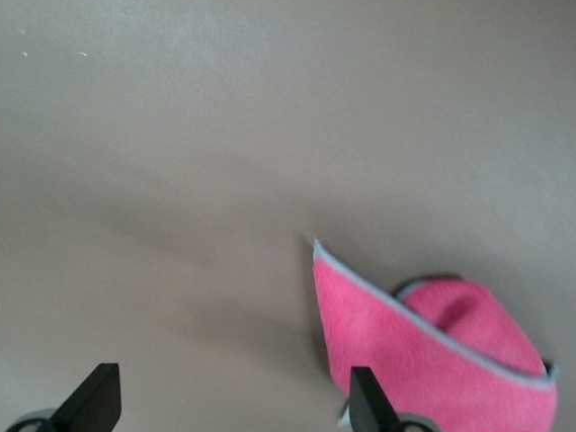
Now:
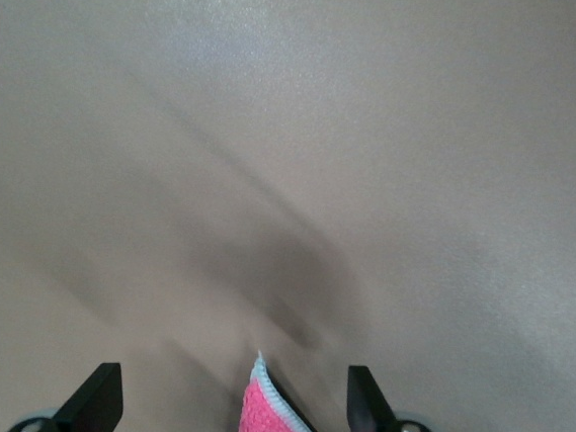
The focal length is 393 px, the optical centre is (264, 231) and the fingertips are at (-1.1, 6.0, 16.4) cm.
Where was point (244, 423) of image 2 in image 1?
[319, 288]
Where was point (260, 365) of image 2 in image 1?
[318, 247]
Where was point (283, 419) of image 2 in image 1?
[345, 275]
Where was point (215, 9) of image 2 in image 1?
[212, 27]
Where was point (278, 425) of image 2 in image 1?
[343, 279]
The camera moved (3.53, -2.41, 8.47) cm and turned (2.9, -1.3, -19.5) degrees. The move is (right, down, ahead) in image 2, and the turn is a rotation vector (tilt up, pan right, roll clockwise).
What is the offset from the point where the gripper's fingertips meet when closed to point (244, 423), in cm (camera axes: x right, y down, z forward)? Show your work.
Same point in image 1: (319, 288)
Lens distortion: small
Corrected for the turn = (319, 288) rotated by (-2.9, 1.3, 19.5) degrees = (303, 325)
Parallax in y = 325 - 423 = -98 px
Pixels from centre = 325 - 231 = 94 px
Depth = (focal length * move down - pixels from centre * move ahead) / parallax = (393 * (-2.41) - 94 * 8.47) / (-98) = (-947.13 - 796.18) / (-98) = -1743.31 / (-98) = 17.8 cm
Right of the camera = (x - centre x) * depth / focal length = (244 - 264) * 17.8 / 393 = -0.9 cm
Down from the camera = (y - centre y) * depth / focal length = (423 - 231) * 17.8 / 393 = 8.7 cm
Offset = (right, down, depth) - fingertips = (-0.9, 8.7, 17.8) - (-1.1, 6.0, 16.4) = (0.2, 2.7, 1.4) cm
Between the fingers? no
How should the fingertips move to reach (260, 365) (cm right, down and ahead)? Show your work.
Same point in image 1: (318, 247)
Lens distortion: small
Corrected for the turn = (318, 247) rotated by (-2.9, 1.3, 19.5) degrees = (315, 285)
Parallax in y = 285 - 365 = -80 px
Pixels from centre = 285 - 231 = 54 px
Depth = (focal length * move down - pixels from centre * move ahead) / parallax = (393 * (-2.41) - 54 * 8.47) / (-80) = (-947.13 - 457.38) / (-80) = -1404.51 / (-80) = 17.6 cm
Right of the camera = (x - centre x) * depth / focal length = (260 - 264) * 17.6 / 393 = -0.2 cm
Down from the camera = (y - centre y) * depth / focal length = (365 - 231) * 17.6 / 393 = 6.0 cm
Offset = (right, down, depth) - fingertips = (-0.2, 6.0, 17.6) - (-1.1, 6.0, 16.4) = (0.9, 0.0, 1.2) cm
Between the fingers? maybe
